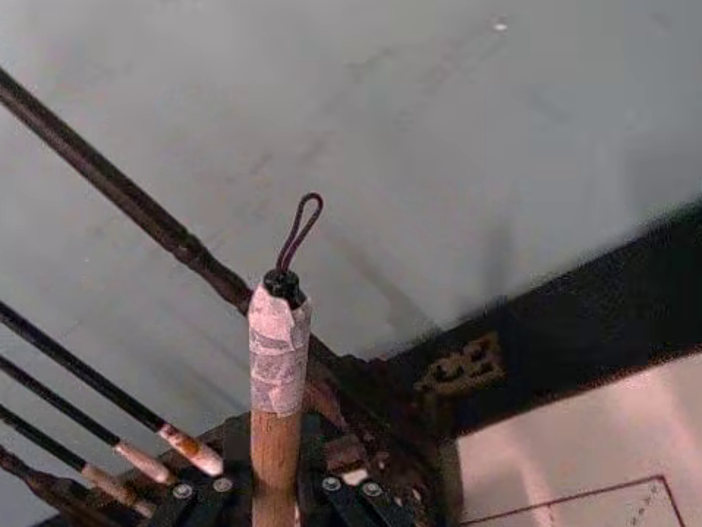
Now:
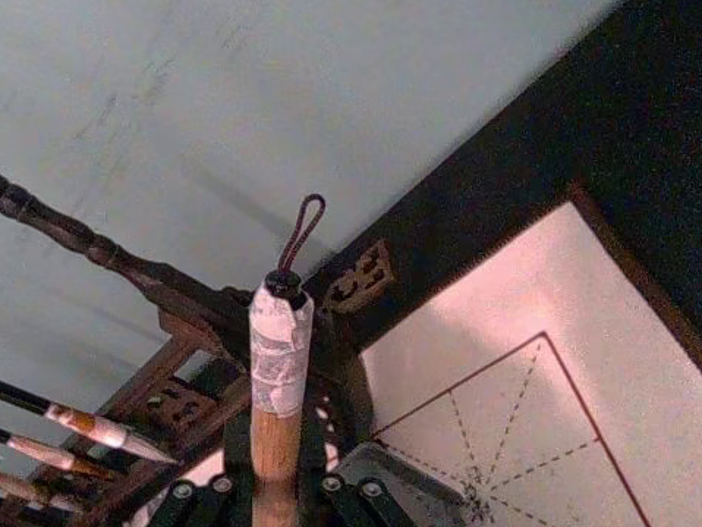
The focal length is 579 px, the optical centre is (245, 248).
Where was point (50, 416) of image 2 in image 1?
[162, 434]
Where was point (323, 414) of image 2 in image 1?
[416, 495]
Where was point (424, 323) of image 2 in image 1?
[530, 429]
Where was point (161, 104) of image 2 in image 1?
[313, 167]
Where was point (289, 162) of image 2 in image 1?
[419, 239]
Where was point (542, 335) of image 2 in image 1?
[660, 478]
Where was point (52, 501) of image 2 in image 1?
[136, 505]
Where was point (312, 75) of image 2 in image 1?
[463, 167]
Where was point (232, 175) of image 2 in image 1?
[361, 240]
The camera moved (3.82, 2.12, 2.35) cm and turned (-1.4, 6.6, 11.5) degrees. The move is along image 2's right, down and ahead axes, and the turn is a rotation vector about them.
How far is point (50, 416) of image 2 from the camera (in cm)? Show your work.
Match in image 1: (162, 434)
Lens distortion: small
Without the rotation = (162, 434) rotated by (1.4, -6.6, -11.5) degrees = (132, 442)
Shift in x = 132 - 50 = 82 px
Pixels from centre = 132 - 245 = -113 px
Depth = (focal length * move right - pixels from centre * move ahead) / shift = (579 * 3.82 - (-113) * 2.35) / 82 = (2211.78 - (-265.55)) / 82 = 2477.33 / 82 = 30.2 cm
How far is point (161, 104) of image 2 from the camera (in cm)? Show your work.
Match in image 1: (313, 167)
Lens distortion: small
Without the rotation = (313, 167) rotated by (1.4, -6.6, -11.5) degrees = (228, 148)
Shift in x = 228 - 161 = 67 px
Pixels from centre = 228 - 245 = -17 px
Depth = (focal length * move right - pixels from centre * move ahead) / shift = (579 * 3.82 - (-17) * 2.35) / 67 = (2211.78 - (-39.95)) / 67 = 2251.73 / 67 = 33.6 cm
